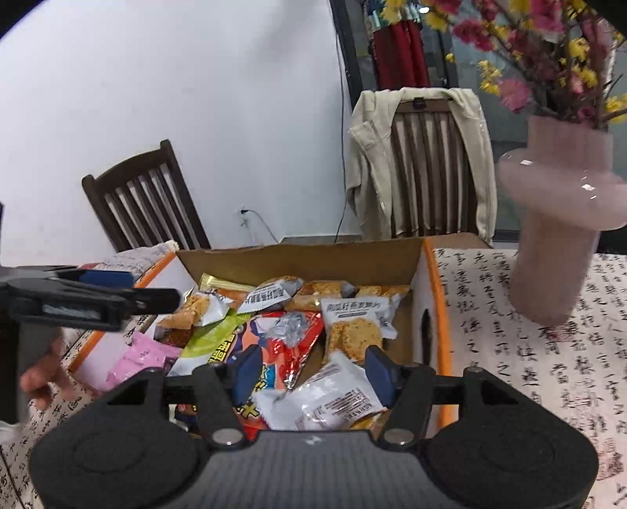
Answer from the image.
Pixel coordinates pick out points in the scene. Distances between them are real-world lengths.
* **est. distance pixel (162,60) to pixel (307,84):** 767 mm
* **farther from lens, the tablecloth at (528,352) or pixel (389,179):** Pixel (389,179)
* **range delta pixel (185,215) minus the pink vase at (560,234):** 829 mm
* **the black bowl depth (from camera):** Not in this picture
